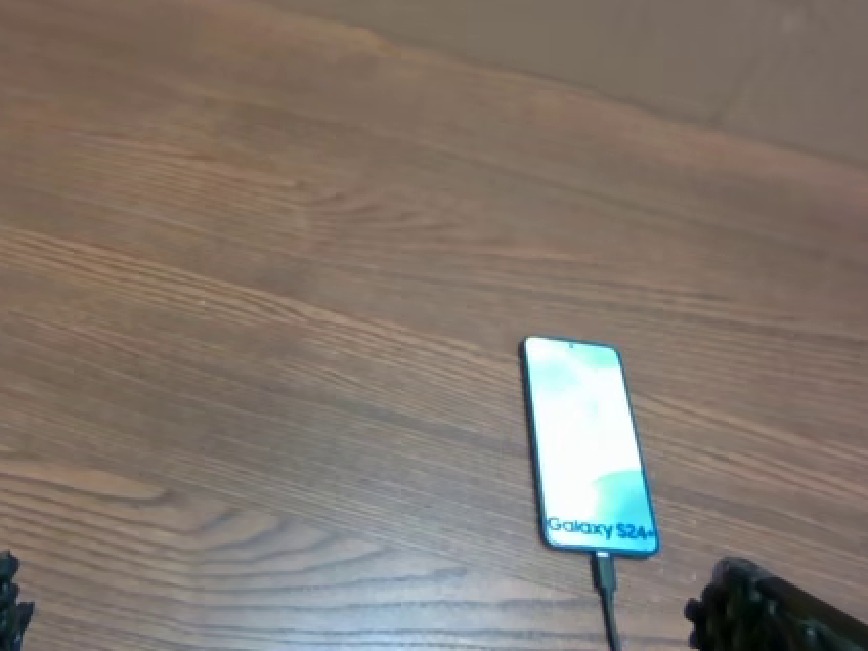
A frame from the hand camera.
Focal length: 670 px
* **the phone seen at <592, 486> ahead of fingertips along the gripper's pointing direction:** 28.0 cm.
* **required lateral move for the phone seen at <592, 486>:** Right.
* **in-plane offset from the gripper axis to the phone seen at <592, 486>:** Right: 16.5 cm, down: 18.9 cm.
